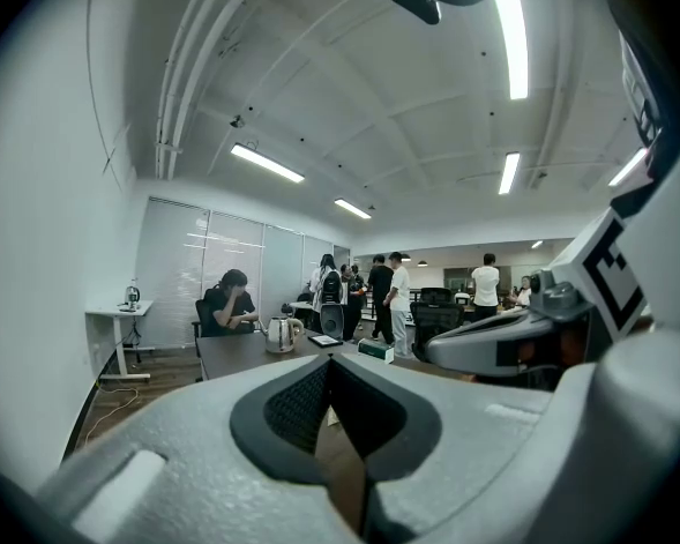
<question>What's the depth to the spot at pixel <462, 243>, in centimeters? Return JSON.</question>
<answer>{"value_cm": 399.6}</answer>
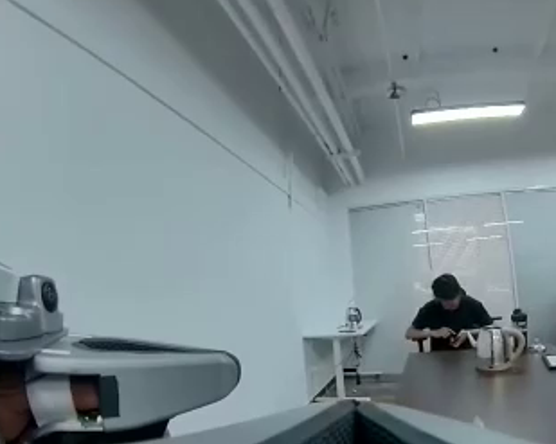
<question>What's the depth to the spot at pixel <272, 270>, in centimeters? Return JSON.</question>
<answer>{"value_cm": 230.5}</answer>
